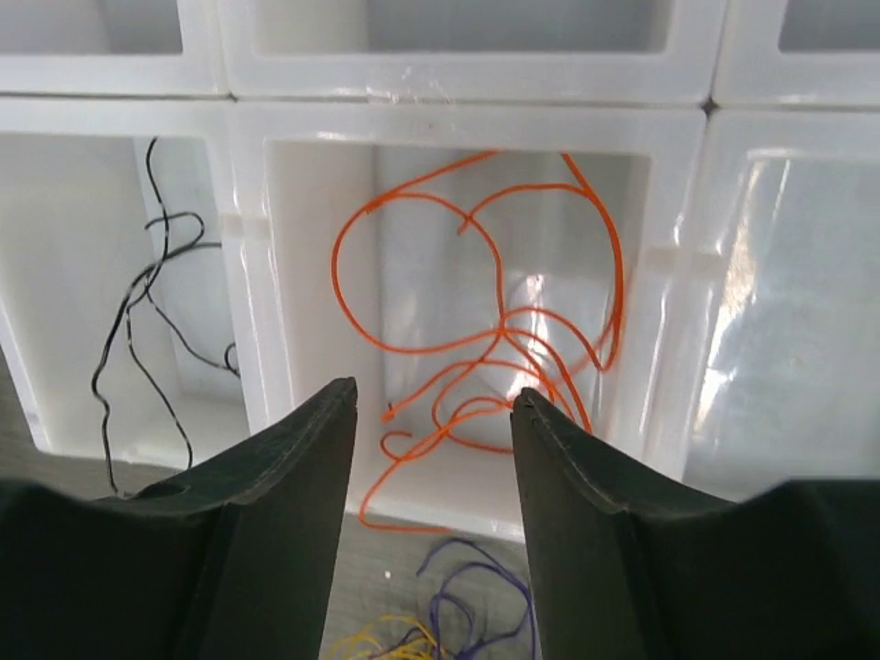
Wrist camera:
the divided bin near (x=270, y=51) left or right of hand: Left.
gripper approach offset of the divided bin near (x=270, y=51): 61mm.
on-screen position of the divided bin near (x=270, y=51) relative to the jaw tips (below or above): Above.
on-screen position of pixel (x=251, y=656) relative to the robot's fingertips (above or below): Below.
